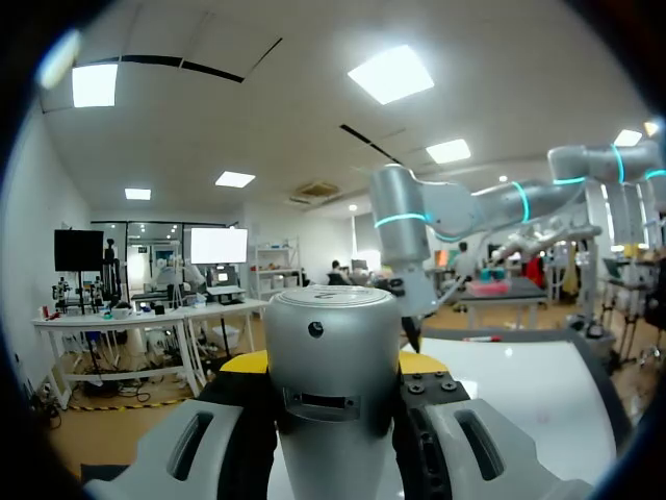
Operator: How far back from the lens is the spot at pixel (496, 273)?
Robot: 1.55 m.
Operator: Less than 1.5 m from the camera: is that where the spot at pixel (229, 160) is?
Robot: No.
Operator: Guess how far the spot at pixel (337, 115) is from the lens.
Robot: 2.06 m.
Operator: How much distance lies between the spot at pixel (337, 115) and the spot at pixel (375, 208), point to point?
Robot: 2.22 m.
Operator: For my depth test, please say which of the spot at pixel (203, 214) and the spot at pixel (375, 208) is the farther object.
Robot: The spot at pixel (203, 214).
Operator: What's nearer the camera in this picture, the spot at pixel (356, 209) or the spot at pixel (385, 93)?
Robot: The spot at pixel (385, 93).
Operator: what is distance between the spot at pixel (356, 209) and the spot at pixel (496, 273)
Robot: 4.50 m.
